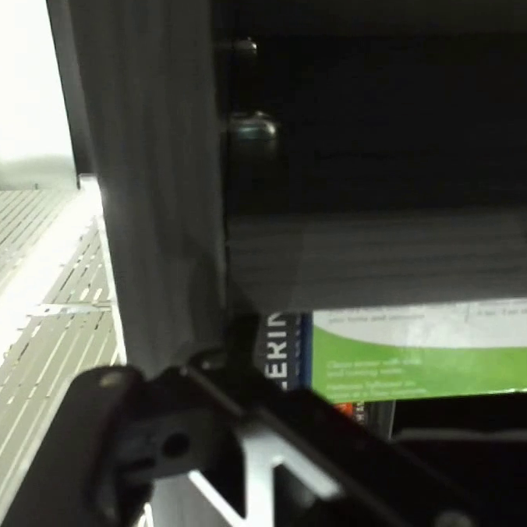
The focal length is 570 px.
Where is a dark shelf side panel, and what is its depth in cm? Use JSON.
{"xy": [150, 161], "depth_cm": 11.5}
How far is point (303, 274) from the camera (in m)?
0.137
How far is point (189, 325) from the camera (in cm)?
13.3
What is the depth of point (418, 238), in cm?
13.6
